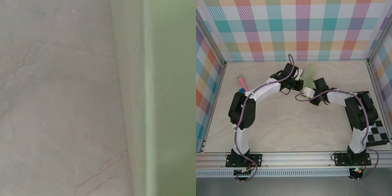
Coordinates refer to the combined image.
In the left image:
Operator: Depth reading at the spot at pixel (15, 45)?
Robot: about 21.8 centimetres
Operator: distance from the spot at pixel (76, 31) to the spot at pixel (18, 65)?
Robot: about 3.8 centimetres
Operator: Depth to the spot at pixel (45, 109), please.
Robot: about 21.3 centimetres
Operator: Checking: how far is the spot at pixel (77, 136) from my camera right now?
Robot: about 21.2 centimetres
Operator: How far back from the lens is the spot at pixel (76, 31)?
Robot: about 22.6 centimetres
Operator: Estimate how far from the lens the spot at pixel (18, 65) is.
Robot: about 21.6 centimetres
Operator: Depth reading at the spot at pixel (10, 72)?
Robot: about 21.4 centimetres
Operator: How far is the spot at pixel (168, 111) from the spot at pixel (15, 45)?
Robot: about 9.3 centimetres
